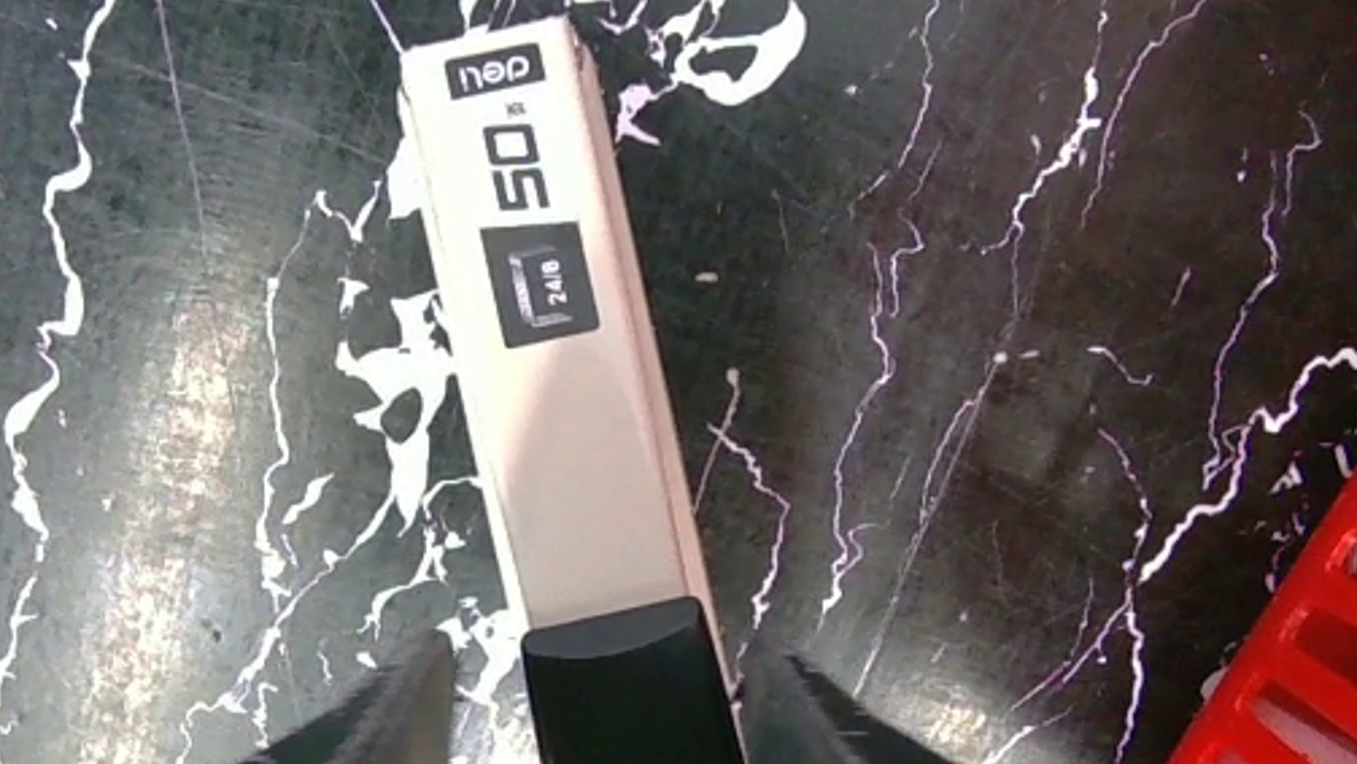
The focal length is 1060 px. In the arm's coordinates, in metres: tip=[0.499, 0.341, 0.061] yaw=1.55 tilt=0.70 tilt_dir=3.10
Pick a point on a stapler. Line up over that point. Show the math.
Stapler: at (549, 376)
Where the gripper would land: (602, 659)
Gap right in the image ≈ -0.007 m
Gap up in the image ≈ 0.040 m
Image right, in the arm's axes = (cos(yaw), sin(yaw)) = (cos(1.55), sin(1.55)) = (0.021, 1.000)
Image up, in the arm's axes = (-sin(yaw), cos(yaw)) = (-1.000, 0.021)
Move = gap right × image right + gap up × image up = -0.007 × (0.021, 1.000) + 0.040 × (-1.000, 0.021) = (-0.040, -0.006) m
New position = tip + move = (0.499, 0.341) + (-0.040, -0.006) = (0.459, 0.335) m
Length of the move = √((-0.040)² + (-0.006)²) = 0.040 m
Lined up to begin with (within 0.02 m)? 0.040 ≥ 0.02, so no
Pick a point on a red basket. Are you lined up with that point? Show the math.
Red basket: at (1334, 619)
Where the gripper would land: (602, 659)
Gap right in the image ≈ 0.119 m
Gap up in the image ≈ -0.001 m
Image right, in the arm's axes = (cos(yaw), sin(yaw)) = (cos(1.55), sin(1.55)) = (0.021, 1.000)
Image up, in the arm's axes = (-sin(yaw), cos(yaw)) = (-1.000, 0.021)
Move = gap right × image right + gap up × image up = 0.119 × (0.021, 1.000) + (-0.001) × (-1.000, 0.021) = (0.003, 0.119) m
New position = tip + move = (0.499, 0.341) + (0.003, 0.119) = (0.502, 0.460) m
Length of the move = √(0.003² + 0.119²) = 0.119 m
Lined up (within 0.02 m)? 0.119 ≥ 0.02, so no
